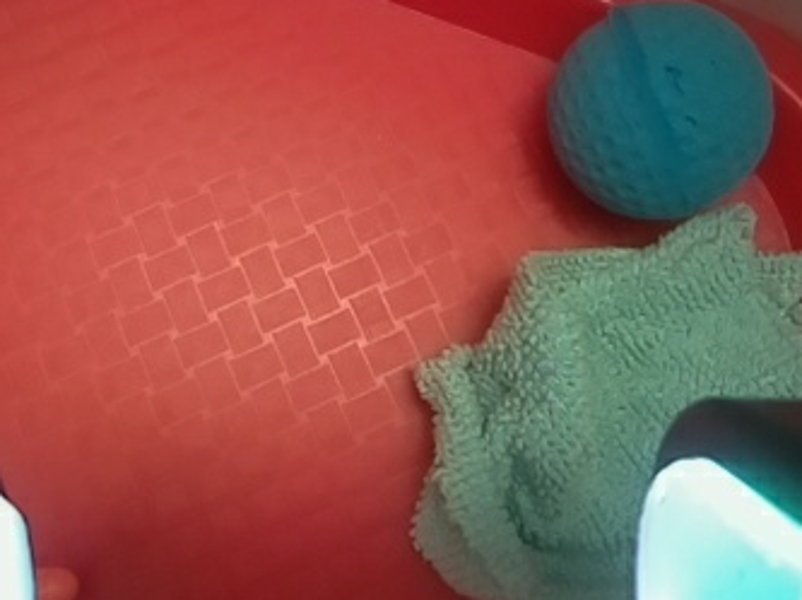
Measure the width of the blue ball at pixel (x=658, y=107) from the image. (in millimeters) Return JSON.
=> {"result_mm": 37}
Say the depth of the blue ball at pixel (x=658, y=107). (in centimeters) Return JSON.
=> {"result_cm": 13.1}
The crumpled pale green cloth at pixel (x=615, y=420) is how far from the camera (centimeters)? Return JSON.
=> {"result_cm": 13.0}
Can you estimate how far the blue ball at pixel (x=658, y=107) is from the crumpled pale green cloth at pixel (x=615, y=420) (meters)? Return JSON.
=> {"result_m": 0.052}
